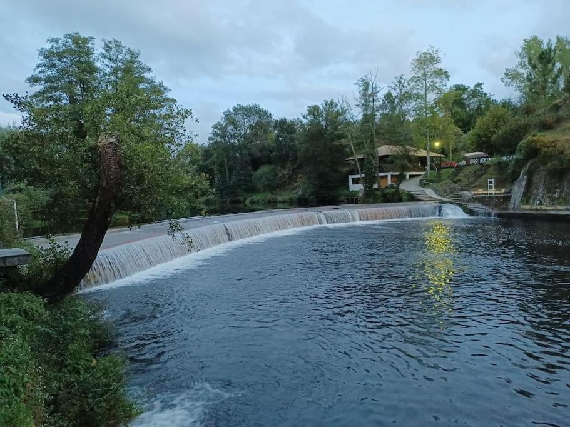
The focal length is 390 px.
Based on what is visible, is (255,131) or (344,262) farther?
(255,131)

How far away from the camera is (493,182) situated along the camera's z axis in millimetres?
31438

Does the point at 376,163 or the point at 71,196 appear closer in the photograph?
the point at 71,196

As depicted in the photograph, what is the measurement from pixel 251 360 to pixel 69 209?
437 centimetres

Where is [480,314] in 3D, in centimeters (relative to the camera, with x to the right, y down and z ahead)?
(378, 194, 752)

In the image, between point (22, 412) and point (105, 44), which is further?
point (105, 44)

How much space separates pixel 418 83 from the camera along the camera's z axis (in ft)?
123

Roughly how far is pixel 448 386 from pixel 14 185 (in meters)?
22.4

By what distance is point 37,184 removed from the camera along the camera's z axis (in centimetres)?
713

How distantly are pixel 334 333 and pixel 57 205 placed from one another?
557 cm

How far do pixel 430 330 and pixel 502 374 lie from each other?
1.56 metres

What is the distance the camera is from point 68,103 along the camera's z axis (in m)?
27.7

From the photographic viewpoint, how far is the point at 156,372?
18.1ft

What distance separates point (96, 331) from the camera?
6.33 m

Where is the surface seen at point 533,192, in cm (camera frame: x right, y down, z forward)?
(1610, -134, 2525)

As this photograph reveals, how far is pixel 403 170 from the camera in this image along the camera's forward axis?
40.5m

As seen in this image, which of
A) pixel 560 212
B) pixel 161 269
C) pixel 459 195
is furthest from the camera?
pixel 459 195

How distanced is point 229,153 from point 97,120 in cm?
5743

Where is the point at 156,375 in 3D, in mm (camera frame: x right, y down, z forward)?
(-1800, 2264, 5441)

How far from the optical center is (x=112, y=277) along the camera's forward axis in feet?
34.7

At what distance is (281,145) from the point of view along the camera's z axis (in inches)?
2343

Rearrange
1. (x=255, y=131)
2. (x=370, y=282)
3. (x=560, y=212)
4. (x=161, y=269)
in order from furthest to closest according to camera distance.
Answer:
(x=255, y=131) > (x=560, y=212) > (x=161, y=269) > (x=370, y=282)

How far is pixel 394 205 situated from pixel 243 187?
116ft
